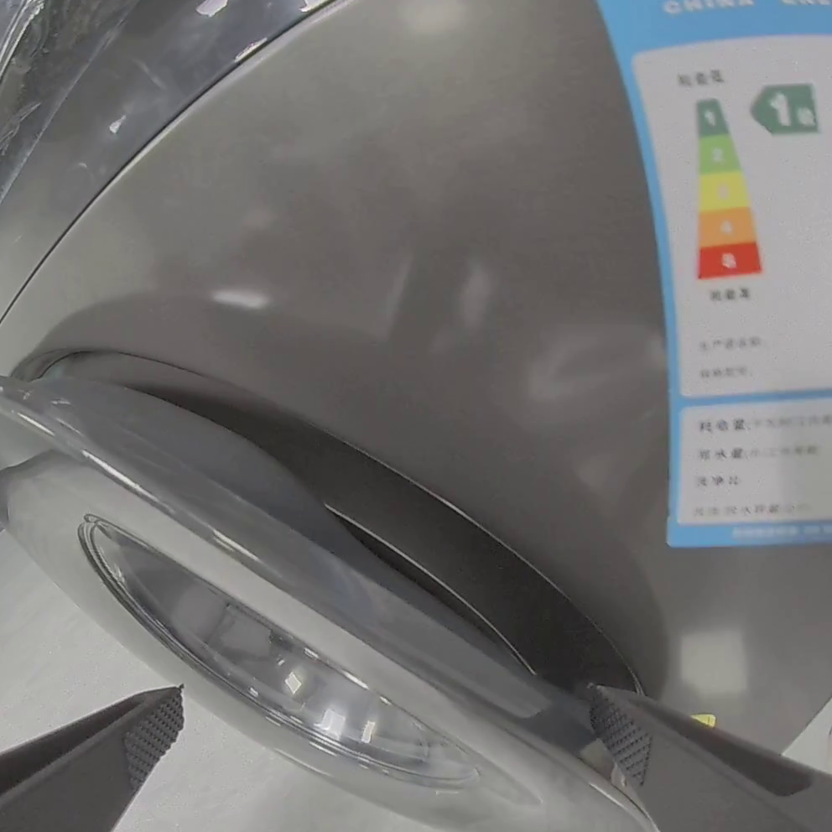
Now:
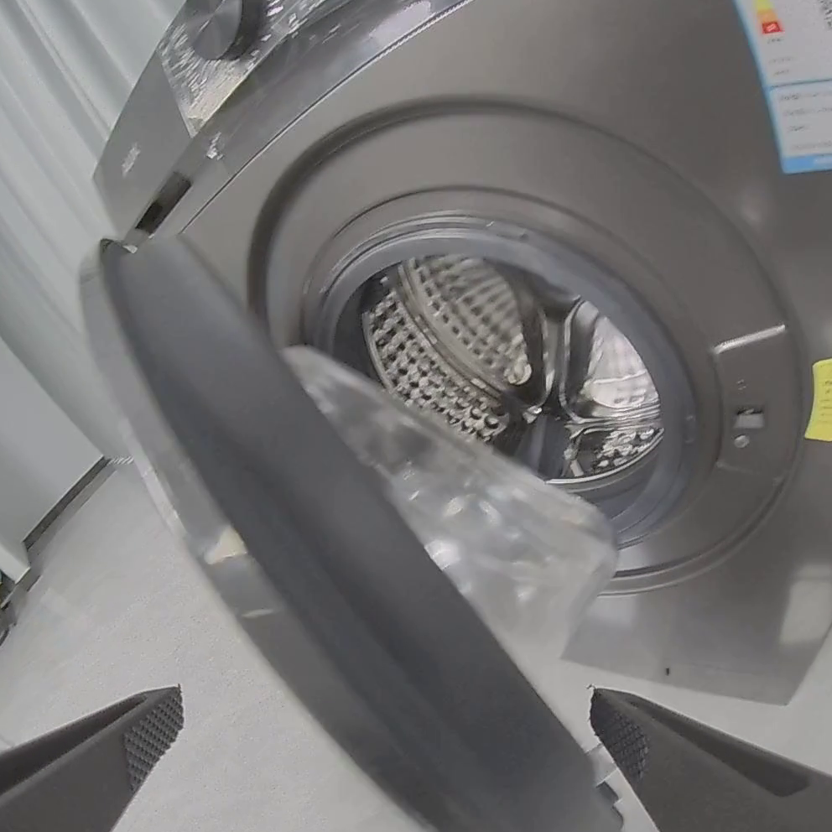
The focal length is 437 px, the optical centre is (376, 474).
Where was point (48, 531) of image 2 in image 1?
out of view
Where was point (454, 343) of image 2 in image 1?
hidden
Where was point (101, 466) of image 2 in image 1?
out of view
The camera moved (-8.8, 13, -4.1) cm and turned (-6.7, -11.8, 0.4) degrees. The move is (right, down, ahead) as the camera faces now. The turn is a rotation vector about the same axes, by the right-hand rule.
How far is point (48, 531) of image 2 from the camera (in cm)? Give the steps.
Same point in image 1: out of view, so can't triangulate
Estimated depth ~ 301.0 cm
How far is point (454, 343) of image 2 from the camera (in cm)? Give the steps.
Same point in image 1: hidden, so can't triangulate
Estimated depth ~ 65.9 cm
